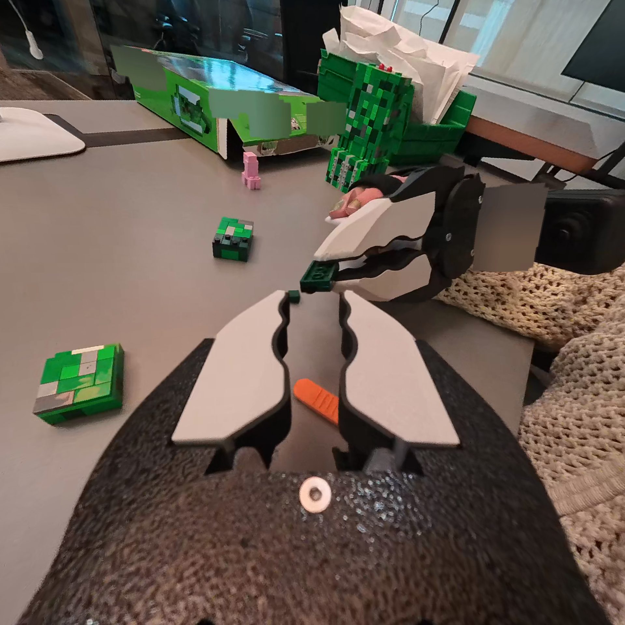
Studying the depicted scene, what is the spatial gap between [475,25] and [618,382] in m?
4.458

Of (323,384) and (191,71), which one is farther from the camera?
(191,71)

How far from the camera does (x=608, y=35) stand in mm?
1604

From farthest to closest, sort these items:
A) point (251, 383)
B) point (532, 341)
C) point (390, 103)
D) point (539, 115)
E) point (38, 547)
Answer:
1. point (539, 115)
2. point (390, 103)
3. point (532, 341)
4. point (38, 547)
5. point (251, 383)

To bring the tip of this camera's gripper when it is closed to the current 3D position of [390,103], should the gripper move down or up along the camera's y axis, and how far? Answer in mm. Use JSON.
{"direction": "up", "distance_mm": 251}

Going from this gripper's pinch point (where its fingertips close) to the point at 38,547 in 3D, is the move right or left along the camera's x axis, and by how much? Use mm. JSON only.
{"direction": "left", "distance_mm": 117}

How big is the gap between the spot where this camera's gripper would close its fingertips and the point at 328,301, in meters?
0.103

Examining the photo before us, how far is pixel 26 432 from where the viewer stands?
0.447 ft

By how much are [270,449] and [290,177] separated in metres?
0.420

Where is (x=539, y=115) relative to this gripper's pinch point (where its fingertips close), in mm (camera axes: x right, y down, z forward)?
(827, -709, 813)

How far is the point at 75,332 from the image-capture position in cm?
17.7

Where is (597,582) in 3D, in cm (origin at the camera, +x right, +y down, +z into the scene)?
(14.0, 13.2, 12.8)

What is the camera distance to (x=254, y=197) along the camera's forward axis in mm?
347

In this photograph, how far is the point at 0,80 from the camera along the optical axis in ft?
7.162

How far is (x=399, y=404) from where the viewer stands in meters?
0.071

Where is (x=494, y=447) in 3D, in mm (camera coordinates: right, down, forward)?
(43, 32, 62)

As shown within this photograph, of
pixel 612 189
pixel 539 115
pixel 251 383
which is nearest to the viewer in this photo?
pixel 251 383

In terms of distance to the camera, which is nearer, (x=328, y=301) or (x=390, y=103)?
(x=328, y=301)

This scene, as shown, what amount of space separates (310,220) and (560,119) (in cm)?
137.1

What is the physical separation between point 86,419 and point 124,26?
3.498m

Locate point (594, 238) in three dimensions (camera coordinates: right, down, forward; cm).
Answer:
(15.3, -4.0, 14.2)

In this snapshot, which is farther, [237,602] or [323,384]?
[323,384]

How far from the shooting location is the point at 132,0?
7.101ft

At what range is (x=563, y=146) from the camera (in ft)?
1.841

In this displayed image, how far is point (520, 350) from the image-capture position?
0.252 metres

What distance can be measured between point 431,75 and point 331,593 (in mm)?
638

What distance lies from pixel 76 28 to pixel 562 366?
412.3 centimetres
